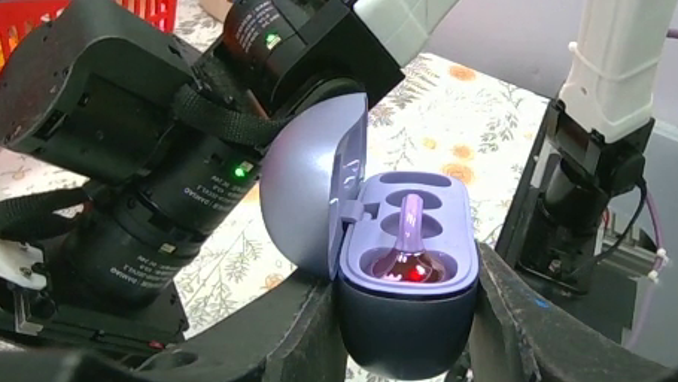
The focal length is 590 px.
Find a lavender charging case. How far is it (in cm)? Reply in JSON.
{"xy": [331, 220], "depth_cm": 10.7}
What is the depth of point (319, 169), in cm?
10.5
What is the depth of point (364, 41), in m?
0.268
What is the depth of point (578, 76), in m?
0.470
